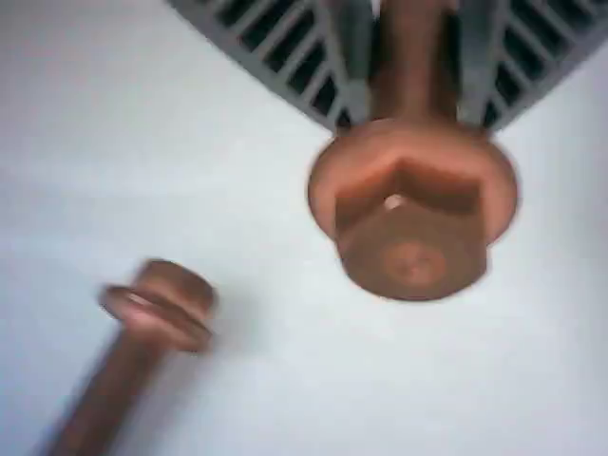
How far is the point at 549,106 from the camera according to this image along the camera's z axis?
17.2 centimetres

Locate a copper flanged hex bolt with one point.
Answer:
(412, 215)
